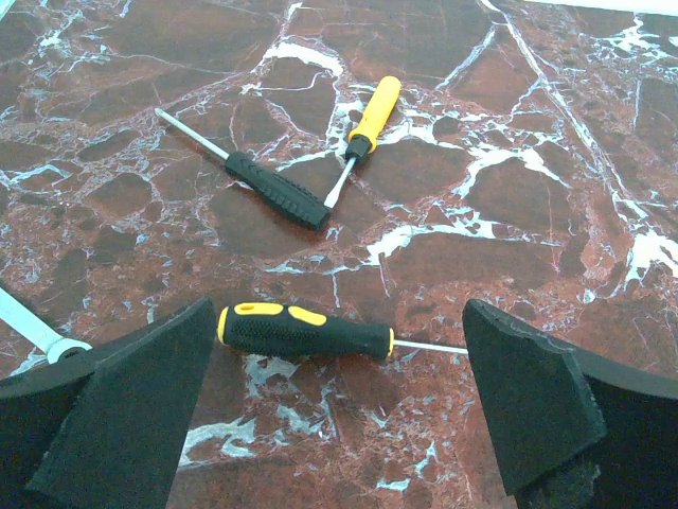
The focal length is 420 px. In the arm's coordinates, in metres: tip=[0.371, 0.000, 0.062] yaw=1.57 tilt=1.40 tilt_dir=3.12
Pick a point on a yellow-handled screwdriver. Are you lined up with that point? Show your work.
Yellow-handled screwdriver: pixel (382, 103)
Going straight down, the gripper lands at: (316, 348)
Offset right in the picture ≈ 0.041 m
Offset up in the picture ≈ 0.176 m
Picture right, in the arm's axes = (cos(yaw), sin(yaw)) = (cos(1.57), sin(1.57)) = (0.001, 1.000)
Picture up, in the arm's axes = (-sin(yaw), cos(yaw)) = (-1.000, 0.001)
Move = offset right × picture right + offset up × picture up = 0.041 × (0.001, 1.000) + 0.176 × (-1.000, 0.001) = (-0.176, 0.041) m
New position = tip + move = (0.371, 0.000) + (-0.176, 0.041) = (0.195, 0.041) m
Distance to move = √((-0.176)² + 0.041²) = 0.181 m
Lined up (within 0.02 m)? 0.181 ≥ 0.02, so no
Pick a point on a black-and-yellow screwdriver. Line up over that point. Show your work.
Black-and-yellow screwdriver: pixel (269, 329)
Going straight down, the gripper lands at: (316, 348)
Offset right in the picture ≈ -0.022 m
Offset up in the picture ≈ 0.007 m
Picture right, in the arm's axes = (cos(yaw), sin(yaw)) = (cos(1.57), sin(1.57)) = (0.001, 1.000)
Picture up, in the arm's axes = (-sin(yaw), cos(yaw)) = (-1.000, 0.001)
Move = offset right × picture right + offset up × picture up = -0.022 × (0.001, 1.000) + 0.007 × (-1.000, 0.001) = (-0.007, -0.022) m
New position = tip + move = (0.371, 0.000) + (-0.007, -0.022) = (0.364, -0.022) m
Distance to move = √((-0.007)² + (-0.022)²) = 0.023 m
Already lined up (within 0.02 m)? 0.023 ≥ 0.02, so no
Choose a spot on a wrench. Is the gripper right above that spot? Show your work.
Wrench: pixel (57, 347)
Going straight down, the gripper lands at: (316, 348)
Offset right in the picture ≈ -0.123 m
Offset up in the picture ≈ 0.001 m
Picture right, in the arm's axes = (cos(yaw), sin(yaw)) = (cos(1.57), sin(1.57)) = (0.001, 1.000)
Picture up, in the arm's axes = (-sin(yaw), cos(yaw)) = (-1.000, 0.001)
Move = offset right × picture right + offset up × picture up = -0.123 × (0.001, 1.000) + 0.001 × (-1.000, 0.001) = (-0.001, -0.123) m
New position = tip + move = (0.371, 0.000) + (-0.001, -0.123) = (0.370, -0.123) m
Distance to move = √((-0.001)² + (-0.123)²) = 0.123 m
Lined up (within 0.02 m)? 0.123 ≥ 0.02, so no
